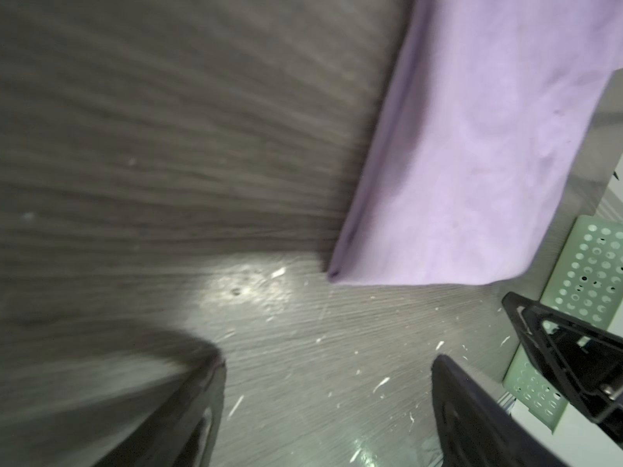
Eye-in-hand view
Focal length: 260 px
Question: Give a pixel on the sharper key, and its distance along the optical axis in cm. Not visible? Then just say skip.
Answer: skip

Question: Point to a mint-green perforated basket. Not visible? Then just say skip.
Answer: 597,259

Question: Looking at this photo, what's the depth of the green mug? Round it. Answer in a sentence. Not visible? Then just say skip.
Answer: skip

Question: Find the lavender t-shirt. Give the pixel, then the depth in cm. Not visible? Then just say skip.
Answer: 488,162, 11 cm

